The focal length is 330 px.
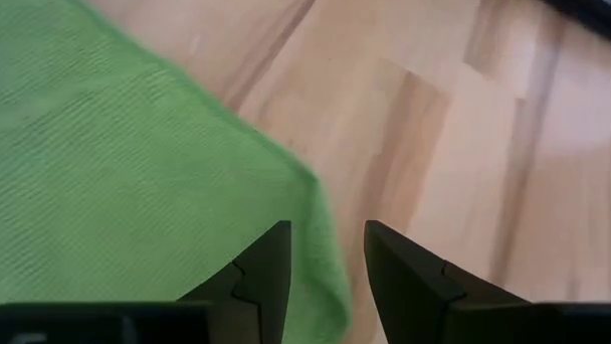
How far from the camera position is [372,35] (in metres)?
0.190

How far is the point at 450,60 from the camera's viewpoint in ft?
0.654

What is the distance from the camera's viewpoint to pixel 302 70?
16.8cm

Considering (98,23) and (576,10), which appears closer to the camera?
(98,23)

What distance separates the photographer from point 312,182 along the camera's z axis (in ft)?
0.481

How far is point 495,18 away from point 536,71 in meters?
0.046

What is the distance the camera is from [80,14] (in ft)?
0.481

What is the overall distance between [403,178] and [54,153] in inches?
5.88

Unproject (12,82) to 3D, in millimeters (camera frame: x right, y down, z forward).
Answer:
(-117, -35, 128)

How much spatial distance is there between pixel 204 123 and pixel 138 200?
0.140 ft

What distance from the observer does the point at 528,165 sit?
18.5 centimetres

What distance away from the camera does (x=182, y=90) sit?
0.146 metres

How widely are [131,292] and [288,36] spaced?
5.49 inches

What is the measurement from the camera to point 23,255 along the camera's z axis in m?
0.109

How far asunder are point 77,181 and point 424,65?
18.3 centimetres

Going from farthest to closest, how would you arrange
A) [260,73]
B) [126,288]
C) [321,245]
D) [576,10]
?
[576,10] > [260,73] > [321,245] > [126,288]

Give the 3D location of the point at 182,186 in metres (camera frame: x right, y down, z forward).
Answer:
(-0.050, 0.006, 0.131)

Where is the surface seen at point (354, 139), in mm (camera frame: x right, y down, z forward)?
(24, -16, 161)

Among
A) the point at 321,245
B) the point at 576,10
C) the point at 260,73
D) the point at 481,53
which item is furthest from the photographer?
the point at 576,10

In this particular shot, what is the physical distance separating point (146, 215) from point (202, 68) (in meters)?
0.073

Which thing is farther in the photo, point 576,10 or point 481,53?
point 576,10

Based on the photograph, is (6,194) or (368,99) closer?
(6,194)

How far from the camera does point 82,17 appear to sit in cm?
14.6
